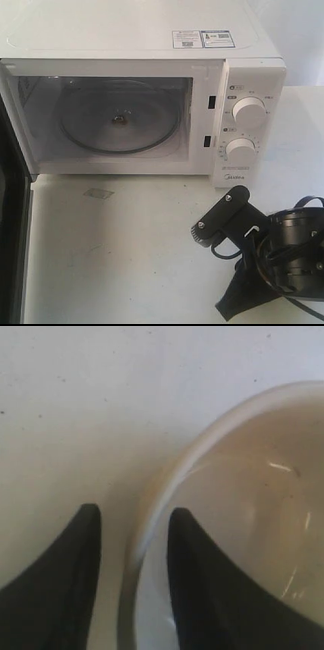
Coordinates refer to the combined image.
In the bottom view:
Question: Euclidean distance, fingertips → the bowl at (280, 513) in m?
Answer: 0.075

